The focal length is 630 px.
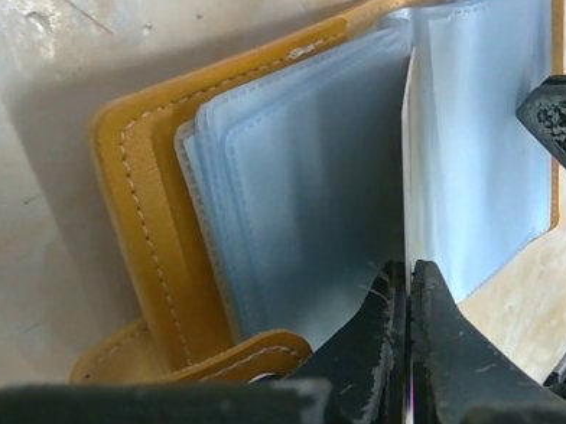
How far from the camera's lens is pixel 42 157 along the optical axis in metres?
0.108

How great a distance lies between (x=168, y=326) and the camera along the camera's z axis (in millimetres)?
117

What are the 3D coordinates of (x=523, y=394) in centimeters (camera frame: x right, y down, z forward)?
(3.0, 2.3, 7.4)

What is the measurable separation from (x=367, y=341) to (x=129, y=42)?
0.063m

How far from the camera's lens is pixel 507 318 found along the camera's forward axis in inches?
9.57

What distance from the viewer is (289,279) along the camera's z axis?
0.128 m

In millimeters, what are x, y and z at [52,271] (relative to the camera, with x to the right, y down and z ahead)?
(-38, 10, 115)

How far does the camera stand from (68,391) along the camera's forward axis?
0.037 m

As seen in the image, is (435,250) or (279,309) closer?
(279,309)

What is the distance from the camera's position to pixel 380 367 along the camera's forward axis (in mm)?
86

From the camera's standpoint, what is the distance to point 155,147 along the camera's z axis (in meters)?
0.107

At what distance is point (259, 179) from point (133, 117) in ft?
0.078

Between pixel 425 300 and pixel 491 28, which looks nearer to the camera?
pixel 425 300

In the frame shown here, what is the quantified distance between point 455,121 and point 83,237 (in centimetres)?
9.4

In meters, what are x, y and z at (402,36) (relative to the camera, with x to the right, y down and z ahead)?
(0.027, -0.040, 0.139)

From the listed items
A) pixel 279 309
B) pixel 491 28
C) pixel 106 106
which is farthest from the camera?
pixel 491 28

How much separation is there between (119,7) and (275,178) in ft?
0.126

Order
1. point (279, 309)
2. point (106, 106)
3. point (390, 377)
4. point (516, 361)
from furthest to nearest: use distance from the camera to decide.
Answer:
point (516, 361) → point (279, 309) → point (106, 106) → point (390, 377)

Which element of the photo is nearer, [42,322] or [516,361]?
[42,322]

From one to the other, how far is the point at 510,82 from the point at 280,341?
0.346 feet

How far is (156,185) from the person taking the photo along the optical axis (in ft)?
0.356

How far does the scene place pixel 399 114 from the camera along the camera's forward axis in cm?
14.4
